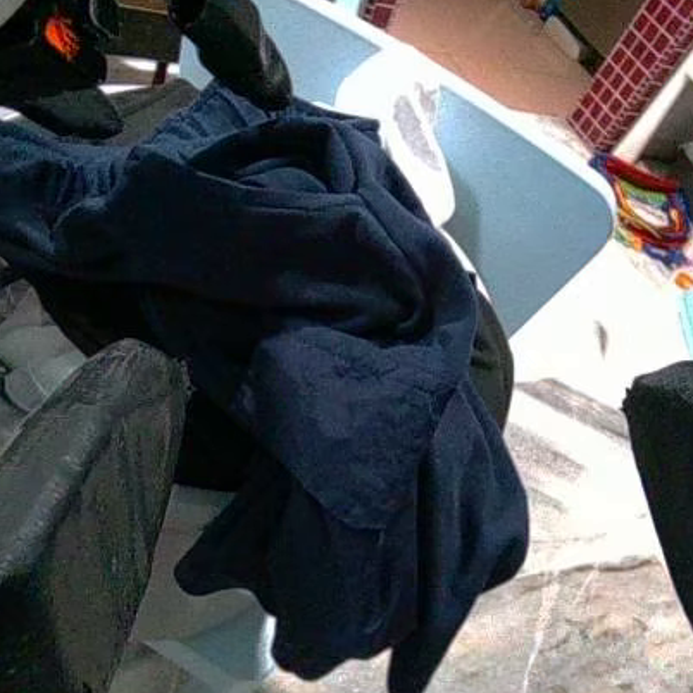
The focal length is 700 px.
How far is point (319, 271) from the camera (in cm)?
26.8
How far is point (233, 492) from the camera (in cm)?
30.0
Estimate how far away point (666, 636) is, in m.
1.087
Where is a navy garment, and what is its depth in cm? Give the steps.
Pixel: (283, 261)
Edge pixels: (149, 140), (451, 639)
Apparent size = √((451 - 149)² + (639 - 140)²) = 583 px
Actual size ≈ 21.6 cm
Depth = focal length × actual size / apparent size = 700 × 21.6 / 583 = 25.9 cm
